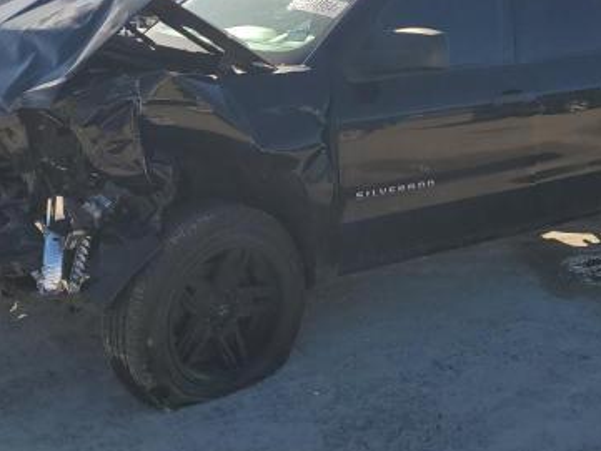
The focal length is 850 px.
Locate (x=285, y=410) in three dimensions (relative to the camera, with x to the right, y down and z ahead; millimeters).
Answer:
(-60, 767, 3605)

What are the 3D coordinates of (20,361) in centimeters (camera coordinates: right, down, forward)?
(-129, 62, 403)

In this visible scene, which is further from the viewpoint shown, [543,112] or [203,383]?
[543,112]

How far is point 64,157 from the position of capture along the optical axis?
3.51 m

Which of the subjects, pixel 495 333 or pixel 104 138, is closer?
pixel 104 138

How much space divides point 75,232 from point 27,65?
2.26ft

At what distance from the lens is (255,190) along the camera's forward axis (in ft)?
12.1

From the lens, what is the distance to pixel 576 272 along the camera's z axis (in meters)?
5.34

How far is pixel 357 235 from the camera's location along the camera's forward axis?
156 inches

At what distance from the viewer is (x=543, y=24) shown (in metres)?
4.49

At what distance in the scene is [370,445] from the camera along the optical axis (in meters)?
3.34

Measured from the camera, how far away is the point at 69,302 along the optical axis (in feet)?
12.8

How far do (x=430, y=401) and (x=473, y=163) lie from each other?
1.22m

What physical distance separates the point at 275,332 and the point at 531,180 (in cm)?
166

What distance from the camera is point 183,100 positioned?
338 centimetres

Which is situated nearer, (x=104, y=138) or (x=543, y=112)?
(x=104, y=138)

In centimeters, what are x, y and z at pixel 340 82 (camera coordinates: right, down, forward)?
(18, -64, 374)

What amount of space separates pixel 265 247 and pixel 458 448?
44.3 inches

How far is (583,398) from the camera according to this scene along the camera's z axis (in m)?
3.71

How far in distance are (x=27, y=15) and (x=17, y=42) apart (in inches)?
10.6

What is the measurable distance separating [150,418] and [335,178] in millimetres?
1273
